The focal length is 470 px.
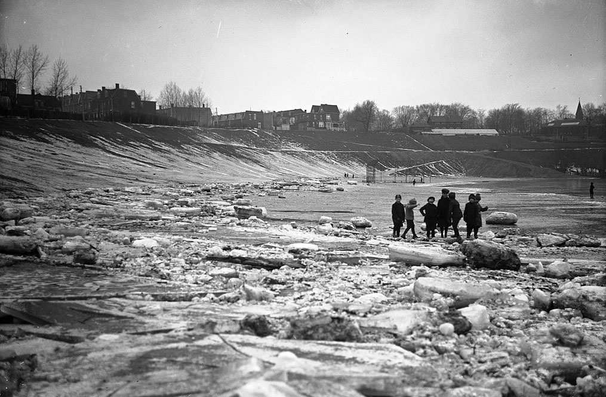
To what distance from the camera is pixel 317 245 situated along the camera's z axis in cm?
1298

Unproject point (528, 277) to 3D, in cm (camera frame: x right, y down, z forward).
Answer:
(439, 155, 921)

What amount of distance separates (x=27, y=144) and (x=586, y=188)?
5400 centimetres

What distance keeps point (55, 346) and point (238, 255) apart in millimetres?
5209

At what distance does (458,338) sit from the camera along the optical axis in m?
5.48

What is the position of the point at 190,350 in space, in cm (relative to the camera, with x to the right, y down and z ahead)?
(-119, 161, 499)

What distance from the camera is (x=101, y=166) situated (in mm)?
42188

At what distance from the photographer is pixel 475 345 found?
532 cm

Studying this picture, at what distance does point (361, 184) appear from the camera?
55.9 m

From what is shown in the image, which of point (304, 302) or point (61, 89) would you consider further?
point (61, 89)

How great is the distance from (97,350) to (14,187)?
82.9 ft

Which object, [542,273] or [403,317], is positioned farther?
[542,273]

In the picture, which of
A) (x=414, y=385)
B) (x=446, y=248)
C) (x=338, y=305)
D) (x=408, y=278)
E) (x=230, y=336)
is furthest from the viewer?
(x=446, y=248)

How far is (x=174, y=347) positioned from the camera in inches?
200

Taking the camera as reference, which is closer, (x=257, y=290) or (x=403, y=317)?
(x=403, y=317)

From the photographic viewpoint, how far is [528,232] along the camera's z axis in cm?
1733

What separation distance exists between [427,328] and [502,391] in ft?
4.51

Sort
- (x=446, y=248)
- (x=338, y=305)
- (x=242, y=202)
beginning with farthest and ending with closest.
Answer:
(x=242, y=202) → (x=446, y=248) → (x=338, y=305)

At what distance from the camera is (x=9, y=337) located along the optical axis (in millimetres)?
5438

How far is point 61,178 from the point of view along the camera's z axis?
33.0 metres

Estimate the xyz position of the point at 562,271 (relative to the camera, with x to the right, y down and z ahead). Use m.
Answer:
(5.15, 1.46, 9.36)

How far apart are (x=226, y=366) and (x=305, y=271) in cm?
485

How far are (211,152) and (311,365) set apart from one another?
203 feet
